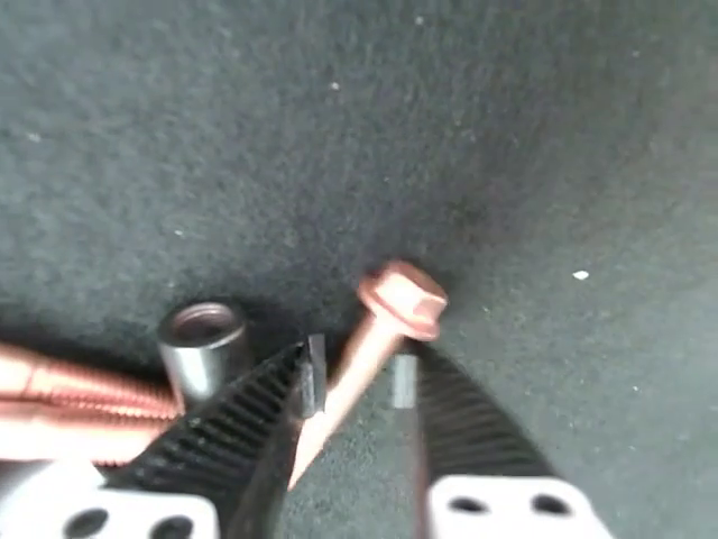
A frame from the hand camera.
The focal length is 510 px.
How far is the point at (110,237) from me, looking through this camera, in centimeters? 10.4 cm
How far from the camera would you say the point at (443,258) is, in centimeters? 12.7 cm
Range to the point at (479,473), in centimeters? 8.2 cm
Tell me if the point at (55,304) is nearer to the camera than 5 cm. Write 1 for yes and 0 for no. 0
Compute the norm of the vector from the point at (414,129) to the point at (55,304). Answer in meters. 0.085 m
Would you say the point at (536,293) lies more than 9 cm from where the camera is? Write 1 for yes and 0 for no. 1
